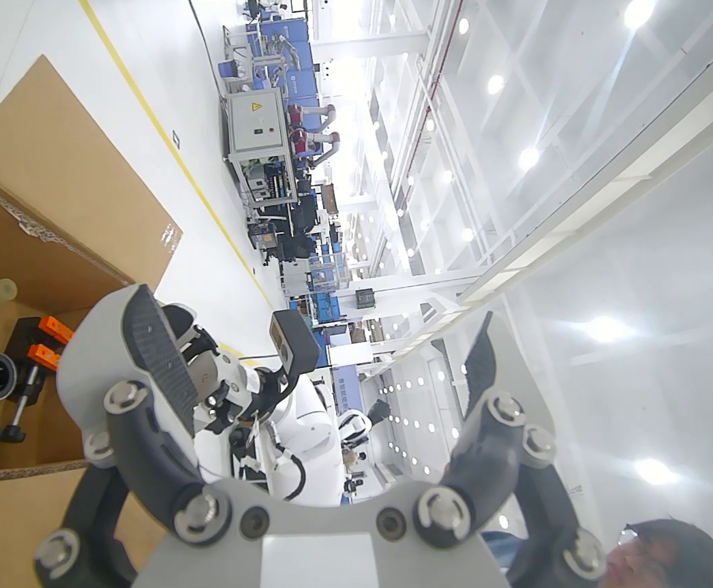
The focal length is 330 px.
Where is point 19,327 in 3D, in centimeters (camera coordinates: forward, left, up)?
(38.4, 45.4, -4.5)

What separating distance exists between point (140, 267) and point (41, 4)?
1.81 metres

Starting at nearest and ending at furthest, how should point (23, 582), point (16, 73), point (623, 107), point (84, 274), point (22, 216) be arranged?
point (23, 582)
point (22, 216)
point (84, 274)
point (16, 73)
point (623, 107)

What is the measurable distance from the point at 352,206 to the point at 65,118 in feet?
20.80

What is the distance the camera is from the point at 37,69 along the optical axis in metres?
0.25

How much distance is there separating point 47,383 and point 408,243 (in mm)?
6422

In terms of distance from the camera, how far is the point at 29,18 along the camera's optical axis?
1.10 meters

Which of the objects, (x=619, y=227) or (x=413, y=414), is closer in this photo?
(x=619, y=227)

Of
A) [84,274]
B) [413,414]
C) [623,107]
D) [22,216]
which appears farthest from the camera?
[413,414]

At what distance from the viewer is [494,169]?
13.797ft

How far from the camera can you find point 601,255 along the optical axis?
299.6cm

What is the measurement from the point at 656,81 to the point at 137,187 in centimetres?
319.1

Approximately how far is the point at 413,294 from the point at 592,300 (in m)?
2.50

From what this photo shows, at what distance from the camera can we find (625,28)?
7.508 ft

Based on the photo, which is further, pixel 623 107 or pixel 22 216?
pixel 623 107

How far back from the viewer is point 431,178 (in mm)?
5758

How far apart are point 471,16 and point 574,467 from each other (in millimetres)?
5516

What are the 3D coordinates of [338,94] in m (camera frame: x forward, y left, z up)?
(6.254, 0.345, 3.871)

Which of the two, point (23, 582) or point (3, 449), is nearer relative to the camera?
point (23, 582)

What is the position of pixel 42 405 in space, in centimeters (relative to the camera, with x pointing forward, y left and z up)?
(40.1, 43.8, -15.6)

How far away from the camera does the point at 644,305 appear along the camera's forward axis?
2.63 m

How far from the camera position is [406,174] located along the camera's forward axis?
6.18m

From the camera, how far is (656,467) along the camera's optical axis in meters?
2.58
